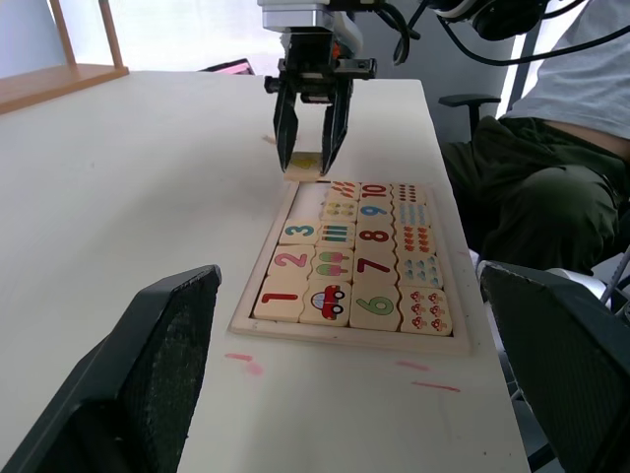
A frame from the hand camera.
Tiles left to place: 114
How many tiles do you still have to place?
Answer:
I still have 114 tiles to place.
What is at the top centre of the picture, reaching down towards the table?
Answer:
It's another robot arm with a dark two-fingered gripper.
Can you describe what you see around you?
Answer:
I see a white table with a wooden tray of number and picture tiles on it, and a robot gripper holding a tile near the tray's far end. Someone in dark trousers is sitting to the right, and there are a few red marks on the tabletop. My own dark gripper fingers show at the lower left and right.
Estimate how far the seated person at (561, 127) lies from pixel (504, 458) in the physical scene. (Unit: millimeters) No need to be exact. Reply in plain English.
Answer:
My estimate is 1037 mm.
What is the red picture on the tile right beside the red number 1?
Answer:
A red car
